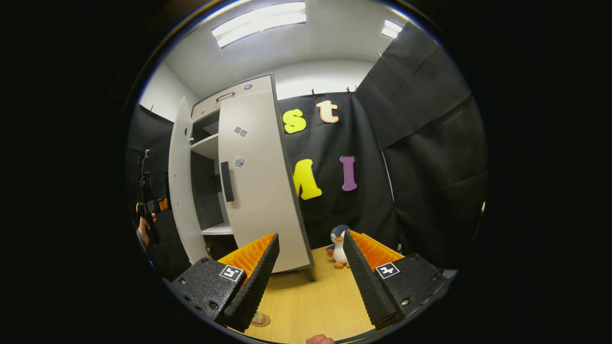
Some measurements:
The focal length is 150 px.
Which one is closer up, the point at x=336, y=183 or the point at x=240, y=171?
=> point at x=240, y=171
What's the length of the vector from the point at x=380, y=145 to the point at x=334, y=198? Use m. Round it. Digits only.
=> 0.62
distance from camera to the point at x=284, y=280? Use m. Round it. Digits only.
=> 0.45
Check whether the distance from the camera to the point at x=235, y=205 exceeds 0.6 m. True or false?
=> False.
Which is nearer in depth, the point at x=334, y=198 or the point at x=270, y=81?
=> point at x=270, y=81
